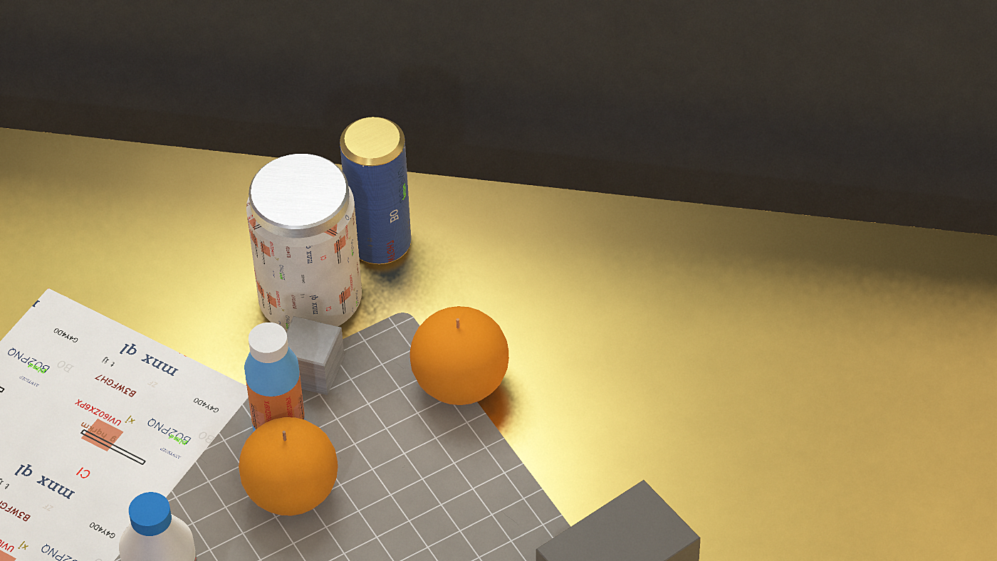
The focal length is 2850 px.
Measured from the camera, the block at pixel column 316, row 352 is 2.29 m away.
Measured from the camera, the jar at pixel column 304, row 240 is 2.26 m away.
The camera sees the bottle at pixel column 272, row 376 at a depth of 2.22 m.
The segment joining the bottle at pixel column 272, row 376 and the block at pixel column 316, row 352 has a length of 0.08 m.
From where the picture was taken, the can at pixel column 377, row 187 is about 2.32 m away.
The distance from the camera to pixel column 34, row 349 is 2.35 m.
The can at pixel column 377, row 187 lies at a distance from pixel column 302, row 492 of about 0.28 m.
